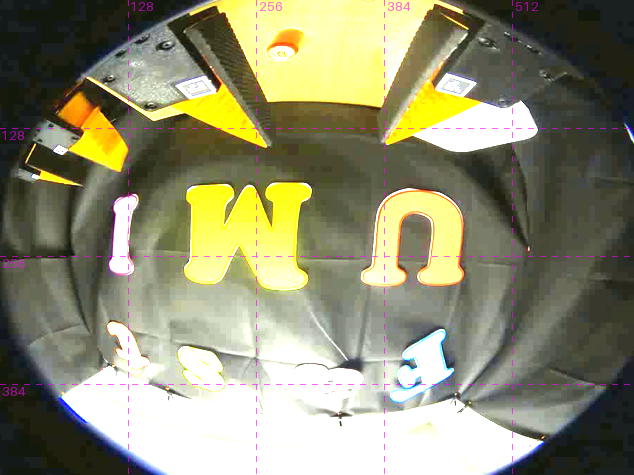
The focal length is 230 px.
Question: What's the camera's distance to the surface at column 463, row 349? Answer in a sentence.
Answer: The estimated depth of the surface at column 463, row 349 from the camera is 57.2 cm.

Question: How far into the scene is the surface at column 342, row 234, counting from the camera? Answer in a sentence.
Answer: Seen from the camera, the surface at column 342, row 234 lies at a depth of 55.8 cm.

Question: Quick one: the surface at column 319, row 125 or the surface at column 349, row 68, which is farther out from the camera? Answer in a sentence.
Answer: When the surface at column 349, row 68 and the surface at column 319, row 125 are compared by camera distance, the farther is the surface at column 319, row 125.

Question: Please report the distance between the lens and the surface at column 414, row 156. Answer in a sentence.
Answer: Seen from the camera, the surface at column 414, row 156 lies at a depth of 53.6 cm.

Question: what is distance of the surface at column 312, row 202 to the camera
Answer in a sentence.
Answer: The z-distance from the camera to the surface at column 312, row 202 is 54.9 cm.

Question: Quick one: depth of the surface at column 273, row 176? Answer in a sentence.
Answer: Relative to the camera, the surface at column 273, row 176 sits at a depth of 54.5 cm.

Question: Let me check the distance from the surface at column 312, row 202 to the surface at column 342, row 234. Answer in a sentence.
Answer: The estimated distance from the surface at column 342, row 234 to the surface at column 312, row 202 is 11.9 cm.

